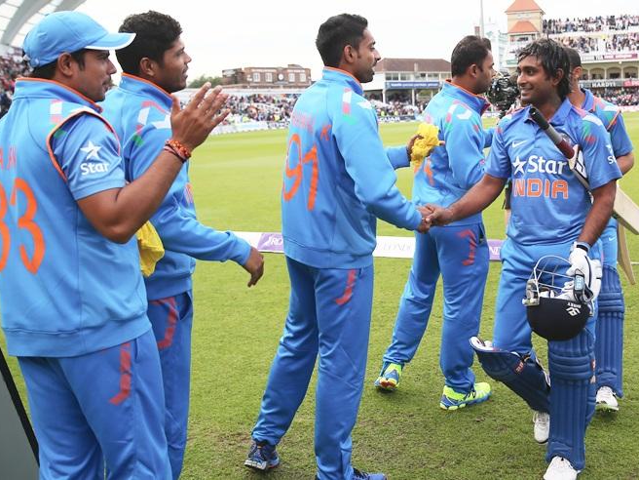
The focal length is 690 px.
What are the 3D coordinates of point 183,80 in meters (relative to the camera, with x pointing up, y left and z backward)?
(0.73, 0.62, -3.17)

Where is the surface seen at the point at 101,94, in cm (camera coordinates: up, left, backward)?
(49, 73, -234)

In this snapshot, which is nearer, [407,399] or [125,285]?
[125,285]

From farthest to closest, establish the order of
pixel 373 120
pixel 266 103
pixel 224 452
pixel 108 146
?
pixel 266 103
pixel 224 452
pixel 373 120
pixel 108 146

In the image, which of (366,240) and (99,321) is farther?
(366,240)

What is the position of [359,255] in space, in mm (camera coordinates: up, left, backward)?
(-73, -196, -3373)

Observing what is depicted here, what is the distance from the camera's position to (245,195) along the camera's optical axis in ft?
46.6

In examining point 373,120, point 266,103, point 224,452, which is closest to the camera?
point 373,120

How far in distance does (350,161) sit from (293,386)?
4.22 ft

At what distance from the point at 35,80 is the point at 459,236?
9.32 ft

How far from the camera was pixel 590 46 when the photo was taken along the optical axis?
78.7m

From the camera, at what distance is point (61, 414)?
2.32 m

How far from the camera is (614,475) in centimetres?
346

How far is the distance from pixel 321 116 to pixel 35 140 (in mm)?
1494

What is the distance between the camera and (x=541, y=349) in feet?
17.3

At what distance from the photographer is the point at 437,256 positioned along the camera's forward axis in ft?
15.3

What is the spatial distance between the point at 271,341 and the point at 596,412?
2.57 meters

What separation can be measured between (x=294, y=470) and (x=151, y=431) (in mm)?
1522

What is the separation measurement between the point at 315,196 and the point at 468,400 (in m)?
1.89

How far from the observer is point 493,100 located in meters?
5.30

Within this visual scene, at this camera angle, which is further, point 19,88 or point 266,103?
point 266,103

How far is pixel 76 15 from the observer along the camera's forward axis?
227 cm

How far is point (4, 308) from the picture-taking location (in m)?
2.31
